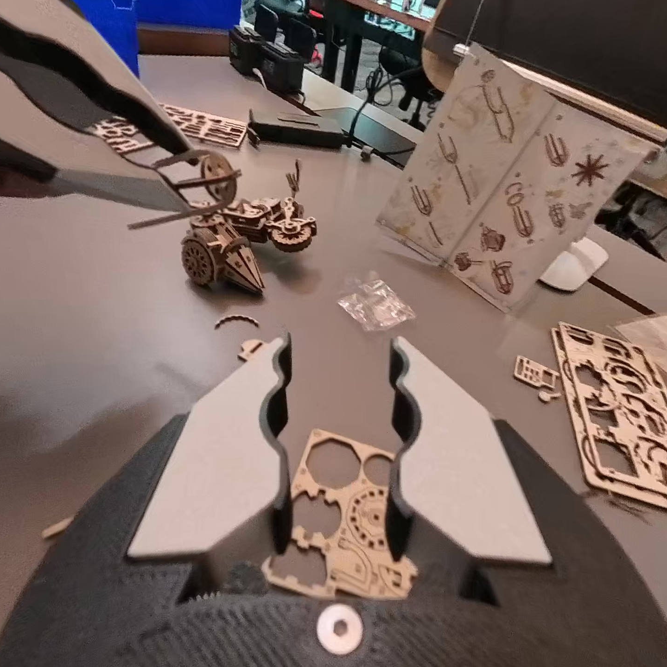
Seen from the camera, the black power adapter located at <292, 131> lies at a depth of 21.7 in.
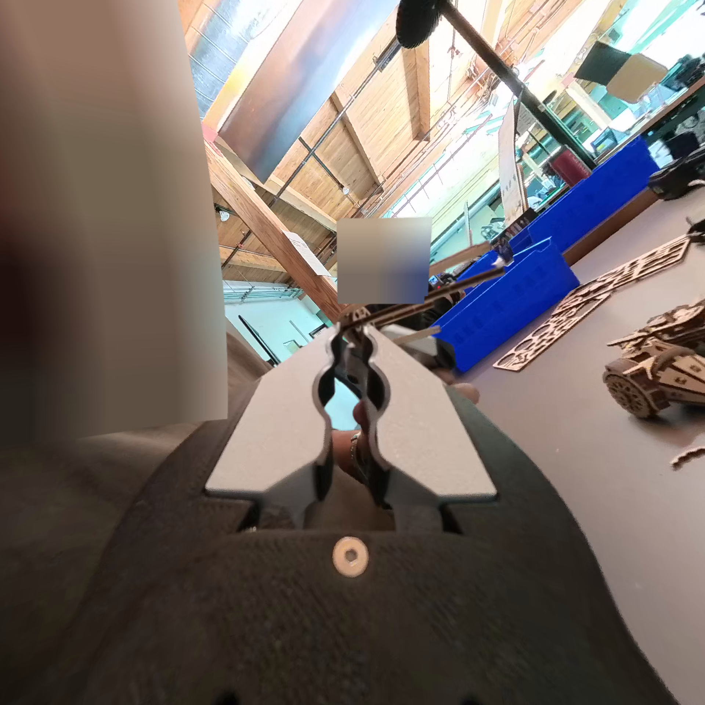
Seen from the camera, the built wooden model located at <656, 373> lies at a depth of 7.7 in.
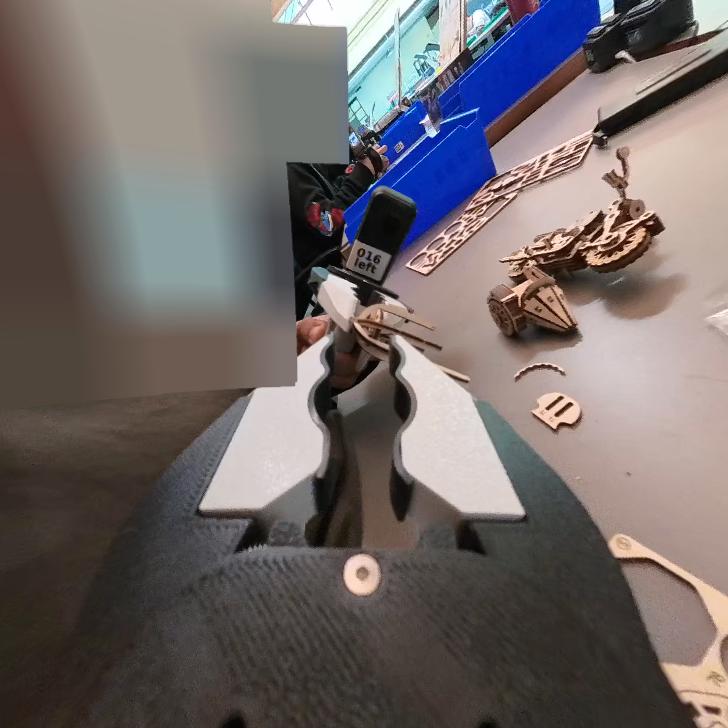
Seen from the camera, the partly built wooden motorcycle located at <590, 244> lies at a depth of 8.8 in.
